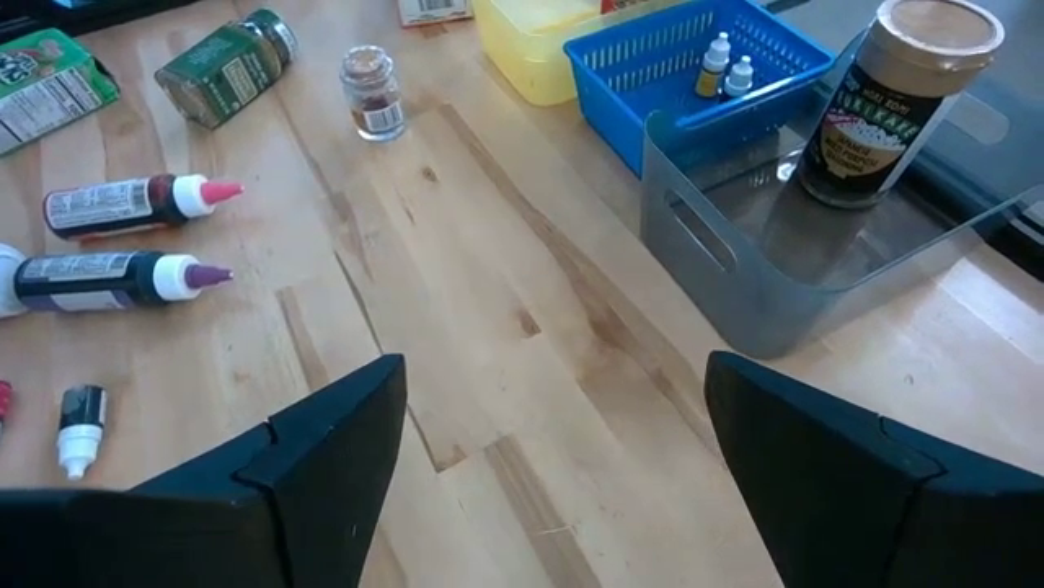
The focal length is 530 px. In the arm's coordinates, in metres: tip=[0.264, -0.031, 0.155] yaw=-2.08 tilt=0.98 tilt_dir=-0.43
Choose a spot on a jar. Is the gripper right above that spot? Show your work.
Jar: pixel (367, 80)
Where the gripper would land: (577, 538)
Error right in the picture ~ -0.131 m
Error up in the picture ~ 0.288 m
Picture right, in the arm's axes = (cos(yaw), sin(yaw)) = (cos(-2.08), sin(-2.08)) = (-0.487, -0.873)
Picture up, in the arm's axes = (-sin(yaw), cos(yaw)) = (0.873, -0.487)
Move = error right * picture right + error up * picture up = -0.131 * (-0.487, -0.873) + 0.288 * (0.873, -0.487) = (0.315, -0.026) m
Target = tip + move = (0.264, -0.031) + (0.315, -0.026) = (0.579, -0.057) m
Distance to move = sqrt(0.315**2 + (-0.026)**2) = 0.316 m
Lined up (within 0.02 m)? 0.316 >= 0.02, so no
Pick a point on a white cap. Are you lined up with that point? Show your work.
White cap: pixel (741, 74)
Where the gripper would land: (577, 538)
Error right in the picture ~ 0.131 m
Error up in the picture ~ 0.287 m
Picture right, in the arm's axes = (cos(yaw), sin(yaw)) = (cos(-2.08), sin(-2.08)) = (-0.487, -0.873)
Picture up, in the arm's axes = (-sin(yaw), cos(yaw)) = (0.873, -0.487)
Move = error right * picture right + error up * picture up = 0.131 * (-0.487, -0.873) + 0.287 * (0.873, -0.487) = (0.187, -0.254) m
Target = tip + move = (0.264, -0.031) + (0.187, -0.254) = (0.451, -0.285) m
Distance to move = sqrt(0.187**2 + (-0.254)**2) = 0.315 m
Lined up (within 0.02 m)? 0.315 >= 0.02, so no
